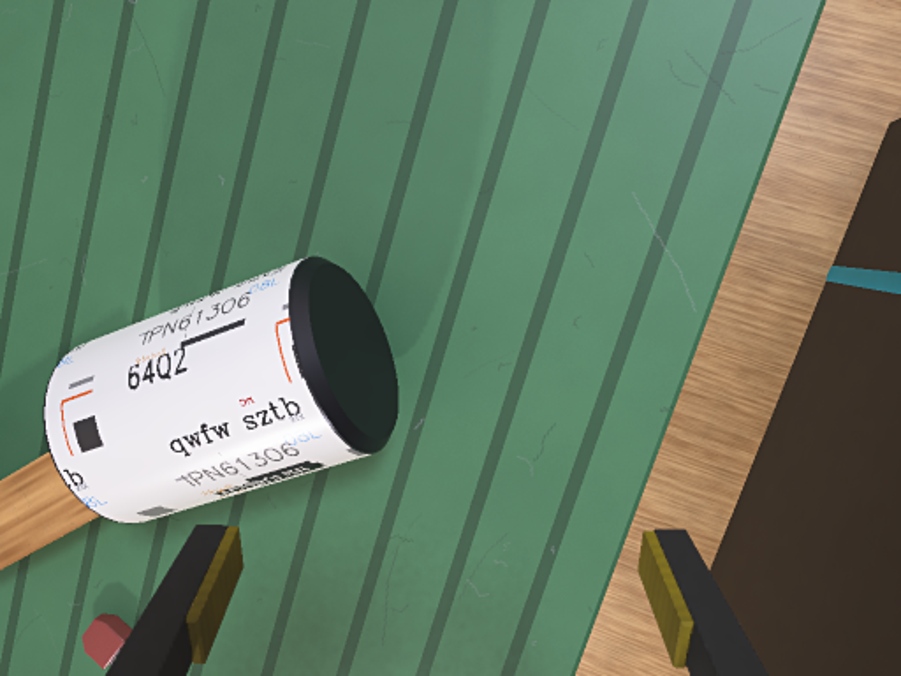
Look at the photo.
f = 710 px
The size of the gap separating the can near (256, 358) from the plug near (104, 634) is 87 mm.
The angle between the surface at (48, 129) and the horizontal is 0 degrees.
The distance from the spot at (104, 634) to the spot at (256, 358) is 199 mm.
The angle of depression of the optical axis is 75 degrees.
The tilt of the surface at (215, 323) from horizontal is 42 degrees.
